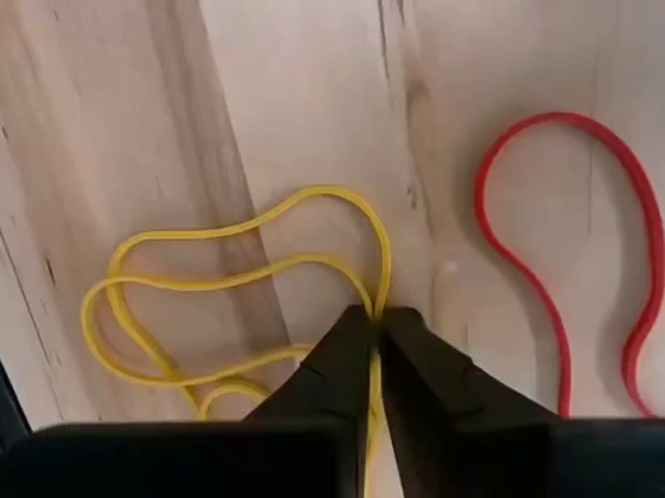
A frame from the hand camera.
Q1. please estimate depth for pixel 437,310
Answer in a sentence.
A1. Pixel 437,310 is at a depth of 9.4cm.

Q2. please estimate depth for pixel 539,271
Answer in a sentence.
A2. Pixel 539,271 is at a depth of 8.7cm.

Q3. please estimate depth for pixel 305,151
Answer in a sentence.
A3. Pixel 305,151 is at a depth of 8.9cm.

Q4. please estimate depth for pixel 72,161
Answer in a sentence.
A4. Pixel 72,161 is at a depth of 9.8cm.

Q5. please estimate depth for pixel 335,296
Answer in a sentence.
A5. Pixel 335,296 is at a depth of 9.9cm.

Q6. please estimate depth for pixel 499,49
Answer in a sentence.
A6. Pixel 499,49 is at a depth of 7.6cm.

